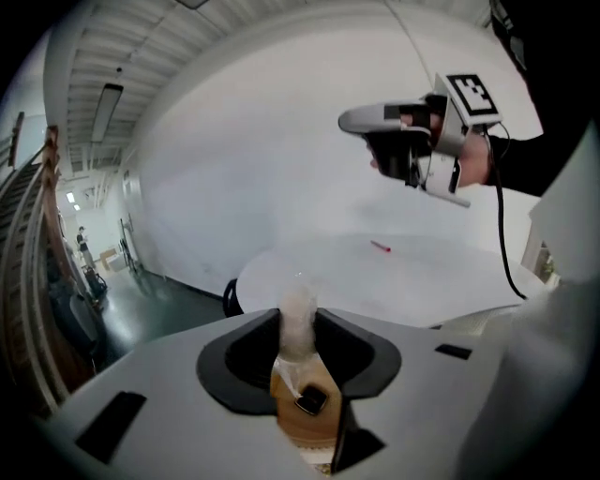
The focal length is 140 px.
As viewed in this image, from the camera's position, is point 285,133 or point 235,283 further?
point 235,283

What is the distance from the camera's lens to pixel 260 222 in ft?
2.785

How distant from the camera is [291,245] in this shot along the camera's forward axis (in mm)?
825

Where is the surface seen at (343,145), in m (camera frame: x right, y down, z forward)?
(0.211, -0.448, 0.578)

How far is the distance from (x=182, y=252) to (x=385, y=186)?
1.822 meters

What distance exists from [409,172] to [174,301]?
2.299m

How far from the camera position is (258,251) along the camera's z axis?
92.7 cm

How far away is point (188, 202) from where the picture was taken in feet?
3.259

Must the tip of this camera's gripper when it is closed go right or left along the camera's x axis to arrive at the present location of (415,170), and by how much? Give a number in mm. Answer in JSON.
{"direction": "right", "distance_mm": 150}

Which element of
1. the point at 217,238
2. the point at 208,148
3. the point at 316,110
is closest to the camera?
the point at 316,110

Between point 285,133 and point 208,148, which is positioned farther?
point 208,148

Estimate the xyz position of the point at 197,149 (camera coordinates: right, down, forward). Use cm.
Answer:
(-75.0, -67.7, 80.9)

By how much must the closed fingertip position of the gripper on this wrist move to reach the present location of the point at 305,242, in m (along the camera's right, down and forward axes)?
(0.028, -0.044, 0.675)

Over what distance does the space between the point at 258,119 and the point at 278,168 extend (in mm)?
328

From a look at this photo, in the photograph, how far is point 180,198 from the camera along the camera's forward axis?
1.010 meters

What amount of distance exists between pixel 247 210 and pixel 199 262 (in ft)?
2.719

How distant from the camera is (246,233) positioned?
2.984ft

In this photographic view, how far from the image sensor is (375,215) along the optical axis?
64.2 cm

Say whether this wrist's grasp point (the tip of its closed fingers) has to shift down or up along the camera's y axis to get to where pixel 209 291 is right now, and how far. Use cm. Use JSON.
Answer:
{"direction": "down", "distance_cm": 48.6}

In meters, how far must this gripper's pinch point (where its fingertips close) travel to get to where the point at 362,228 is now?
0.666

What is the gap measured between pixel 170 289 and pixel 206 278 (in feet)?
3.418

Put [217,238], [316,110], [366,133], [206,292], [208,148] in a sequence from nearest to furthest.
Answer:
[366,133]
[316,110]
[208,148]
[217,238]
[206,292]

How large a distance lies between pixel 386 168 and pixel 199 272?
1.637 meters

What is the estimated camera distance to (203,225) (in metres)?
1.012

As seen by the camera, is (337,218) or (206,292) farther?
(206,292)

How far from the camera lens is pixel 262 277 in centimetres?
41.7

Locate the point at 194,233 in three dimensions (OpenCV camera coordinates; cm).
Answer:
(-91.9, -6.0, 108.7)
